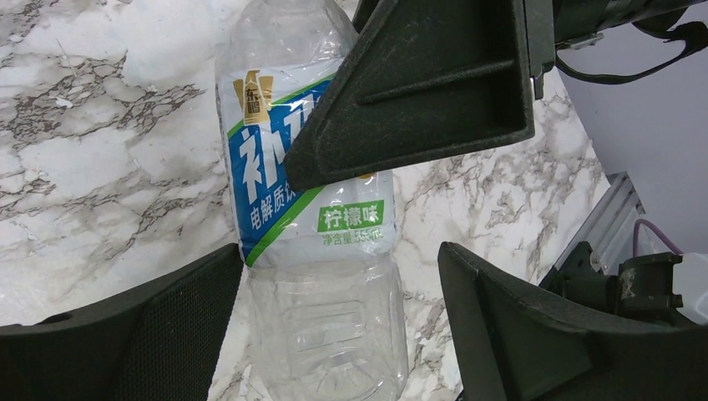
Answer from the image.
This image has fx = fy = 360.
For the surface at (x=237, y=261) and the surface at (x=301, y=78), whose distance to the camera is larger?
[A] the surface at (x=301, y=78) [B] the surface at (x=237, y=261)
[B] the surface at (x=237, y=261)
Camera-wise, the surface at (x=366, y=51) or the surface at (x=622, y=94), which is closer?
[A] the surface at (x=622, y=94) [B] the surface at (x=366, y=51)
[B] the surface at (x=366, y=51)
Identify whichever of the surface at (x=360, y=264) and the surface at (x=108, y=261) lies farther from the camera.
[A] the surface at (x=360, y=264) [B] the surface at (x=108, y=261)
[B] the surface at (x=108, y=261)
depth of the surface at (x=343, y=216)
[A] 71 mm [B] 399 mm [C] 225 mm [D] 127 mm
[D] 127 mm
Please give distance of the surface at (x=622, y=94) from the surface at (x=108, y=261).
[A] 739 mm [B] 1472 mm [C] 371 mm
[A] 739 mm
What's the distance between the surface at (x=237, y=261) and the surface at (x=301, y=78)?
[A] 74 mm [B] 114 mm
[A] 74 mm
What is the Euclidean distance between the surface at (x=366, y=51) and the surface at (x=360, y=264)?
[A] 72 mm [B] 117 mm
[A] 72 mm
